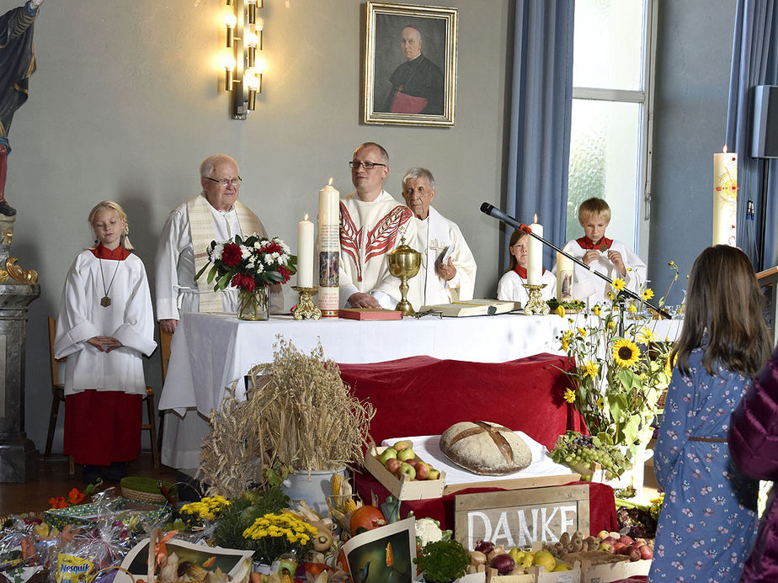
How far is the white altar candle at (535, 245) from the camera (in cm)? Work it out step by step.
Edge pixels: (535, 215), (535, 285)
Actual size ≈ 32.6 cm
Size in pixels = 285 - 215 = 70 px
Focal length ≈ 860 px
Distance = focal length * actual size / size in pixels = 860 * 32.6 / 70 = 400.5 cm
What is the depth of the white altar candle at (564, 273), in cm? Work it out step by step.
Edge pixels: (564, 251), (564, 301)
Actual size ≈ 24.2 cm
Size in pixels = 301 - 251 = 50 px
Distance = focal length * actual size / size in pixels = 860 * 24.2 / 50 = 416.2 cm
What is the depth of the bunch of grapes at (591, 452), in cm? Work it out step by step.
Edge pixels: (555, 443), (631, 468)
Actual size ≈ 33.2 cm
Size in pixels = sqrt((631 - 555)^2 + (468 - 443)^2) = 80 px
Distance = focal length * actual size / size in pixels = 860 * 33.2 / 80 = 356.9 cm
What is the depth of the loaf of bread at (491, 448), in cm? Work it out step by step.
Edge pixels: (439, 449), (530, 449)
Actual size ≈ 33.2 cm
Size in pixels = 530 - 439 = 91 px
Distance = focal length * actual size / size in pixels = 860 * 33.2 / 91 = 313.8 cm
